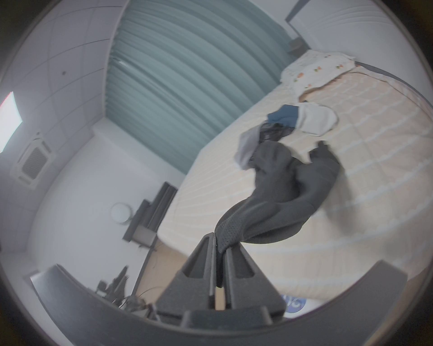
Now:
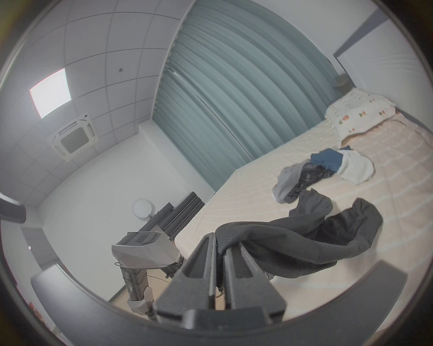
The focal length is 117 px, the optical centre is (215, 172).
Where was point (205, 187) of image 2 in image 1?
[176, 174]
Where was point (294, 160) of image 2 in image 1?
[252, 126]
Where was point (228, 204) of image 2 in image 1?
[198, 184]
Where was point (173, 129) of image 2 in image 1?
[130, 121]
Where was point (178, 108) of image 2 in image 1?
[130, 99]
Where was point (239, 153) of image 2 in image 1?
[203, 133]
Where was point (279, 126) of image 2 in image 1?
[236, 97]
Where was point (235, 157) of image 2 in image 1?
[200, 137]
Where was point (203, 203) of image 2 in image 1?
[176, 190]
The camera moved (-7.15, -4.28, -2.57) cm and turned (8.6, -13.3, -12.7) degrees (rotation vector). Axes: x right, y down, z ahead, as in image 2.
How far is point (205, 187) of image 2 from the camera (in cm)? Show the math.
Same point in image 1: (176, 174)
Lens distortion: small
With the camera's turn undone = (176, 174) rotated by (-8.6, 13.3, 12.7) degrees = (203, 186)
Shift in x = 203 − 205 = -2 px, too small to triangulate
Estimated depth ≈ 321.4 cm
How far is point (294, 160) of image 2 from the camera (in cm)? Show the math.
Same point in image 1: (252, 126)
Lens distortion: too large to triangulate
Estimated depth ≈ 77.7 cm
